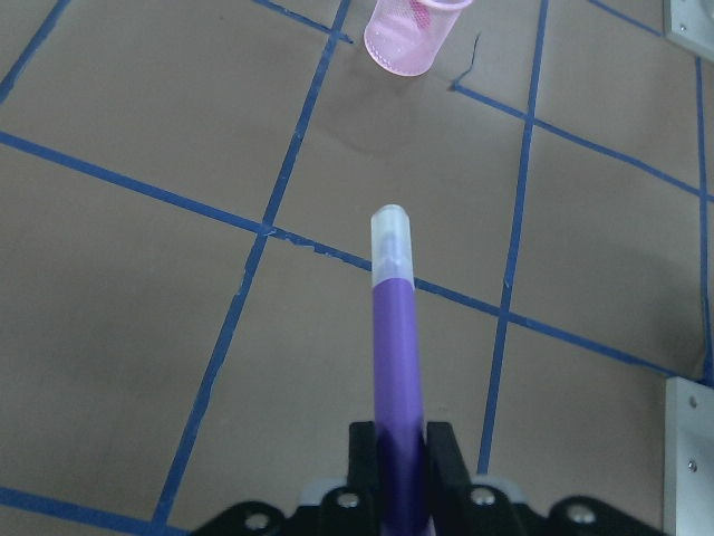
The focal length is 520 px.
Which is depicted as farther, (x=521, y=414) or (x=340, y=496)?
(x=521, y=414)

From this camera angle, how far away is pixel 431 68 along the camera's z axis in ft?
1.89

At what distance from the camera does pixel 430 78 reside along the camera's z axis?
0.57m

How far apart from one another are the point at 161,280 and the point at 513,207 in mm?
359

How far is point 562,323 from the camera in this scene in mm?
525

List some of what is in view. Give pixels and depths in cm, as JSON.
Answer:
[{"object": "purple pen", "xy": [397, 370], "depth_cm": 16.4}, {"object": "cup", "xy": [413, 34], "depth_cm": 50.0}]

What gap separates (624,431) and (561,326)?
4.61 inches

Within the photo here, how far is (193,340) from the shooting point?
41.2 cm

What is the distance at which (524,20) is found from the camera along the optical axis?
25.47 inches

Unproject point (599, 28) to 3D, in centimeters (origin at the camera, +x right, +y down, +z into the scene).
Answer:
(31.7, -31.9, 68.7)

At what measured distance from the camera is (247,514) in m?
0.10

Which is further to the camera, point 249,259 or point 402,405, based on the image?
point 249,259

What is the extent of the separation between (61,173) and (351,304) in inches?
10.35

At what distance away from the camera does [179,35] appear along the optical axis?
0.49 m

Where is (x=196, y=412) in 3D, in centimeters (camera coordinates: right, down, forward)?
(-12.7, 11.2, 39.7)

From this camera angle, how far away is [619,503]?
483 millimetres

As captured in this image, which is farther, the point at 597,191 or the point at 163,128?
the point at 597,191

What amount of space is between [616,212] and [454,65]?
25.1 centimetres
